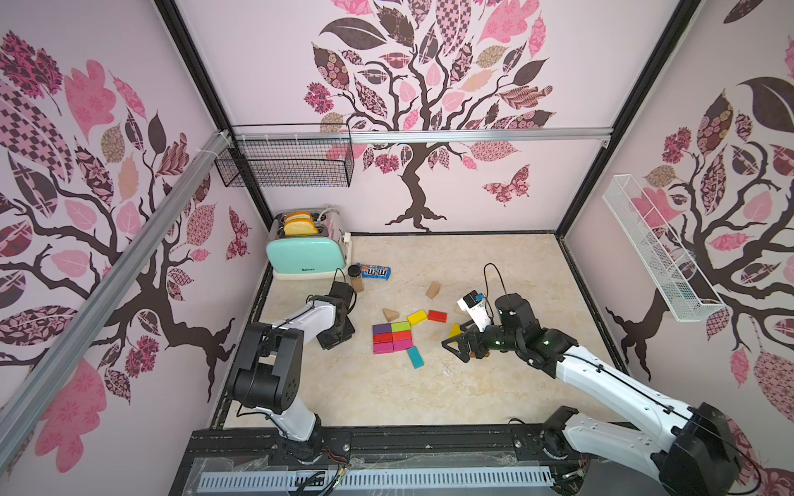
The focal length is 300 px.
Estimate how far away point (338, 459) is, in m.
0.724
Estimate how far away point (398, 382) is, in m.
0.863
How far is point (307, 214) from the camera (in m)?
1.015
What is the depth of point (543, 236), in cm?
122.6
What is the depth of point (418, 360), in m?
0.897
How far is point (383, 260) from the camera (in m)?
1.151
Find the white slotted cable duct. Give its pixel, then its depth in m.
(539, 474), 0.717 m
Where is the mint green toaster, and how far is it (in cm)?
(306, 242), 97.0 cm
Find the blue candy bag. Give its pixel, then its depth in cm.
(370, 271), 110.0 cm
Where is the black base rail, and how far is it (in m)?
(551, 446), 0.669 m
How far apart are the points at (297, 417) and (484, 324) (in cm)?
44.3
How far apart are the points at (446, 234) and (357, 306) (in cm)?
48.5
